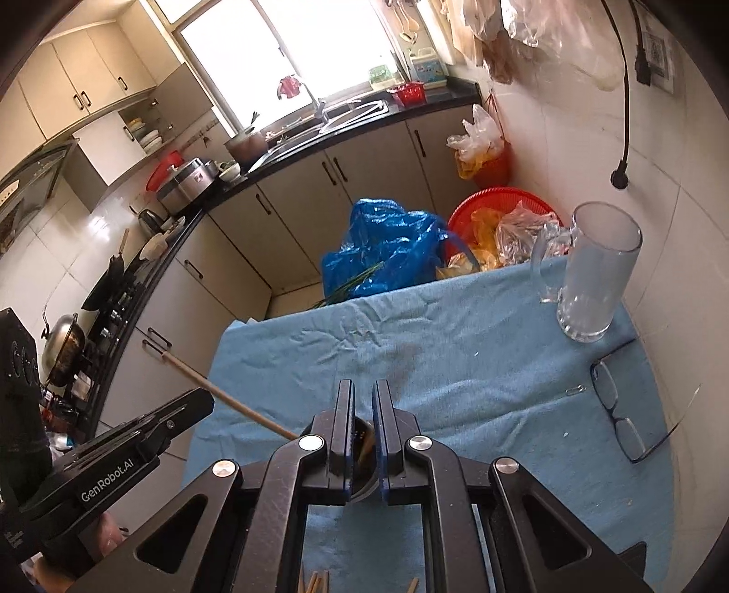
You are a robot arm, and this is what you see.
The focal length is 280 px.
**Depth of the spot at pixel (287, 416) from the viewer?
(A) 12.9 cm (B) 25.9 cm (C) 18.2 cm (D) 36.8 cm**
(D) 36.8 cm

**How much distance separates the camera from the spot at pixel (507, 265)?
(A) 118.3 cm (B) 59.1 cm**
(B) 59.1 cm

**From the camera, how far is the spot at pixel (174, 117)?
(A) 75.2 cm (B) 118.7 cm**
(B) 118.7 cm

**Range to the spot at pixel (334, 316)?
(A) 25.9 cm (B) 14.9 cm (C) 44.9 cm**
(C) 44.9 cm

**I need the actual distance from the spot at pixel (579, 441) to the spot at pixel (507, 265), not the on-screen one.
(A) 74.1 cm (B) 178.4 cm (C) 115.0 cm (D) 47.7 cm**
(D) 47.7 cm

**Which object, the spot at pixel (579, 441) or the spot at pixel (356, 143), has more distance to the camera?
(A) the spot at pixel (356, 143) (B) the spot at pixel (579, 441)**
(A) the spot at pixel (356, 143)

